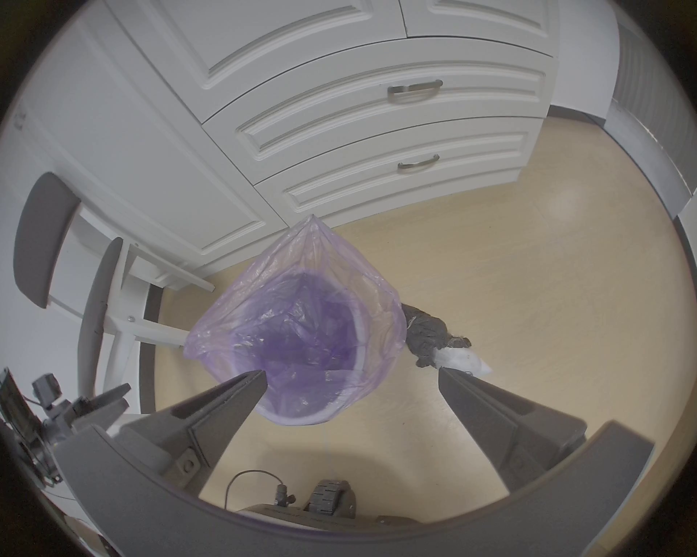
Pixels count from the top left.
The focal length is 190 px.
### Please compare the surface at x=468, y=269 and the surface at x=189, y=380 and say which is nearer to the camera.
the surface at x=468, y=269

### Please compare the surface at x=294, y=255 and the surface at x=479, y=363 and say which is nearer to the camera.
the surface at x=294, y=255

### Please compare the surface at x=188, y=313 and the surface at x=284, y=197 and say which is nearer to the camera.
the surface at x=284, y=197

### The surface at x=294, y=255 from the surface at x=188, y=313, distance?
82.5 centimetres

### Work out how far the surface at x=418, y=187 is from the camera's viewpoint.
49.6 centimetres

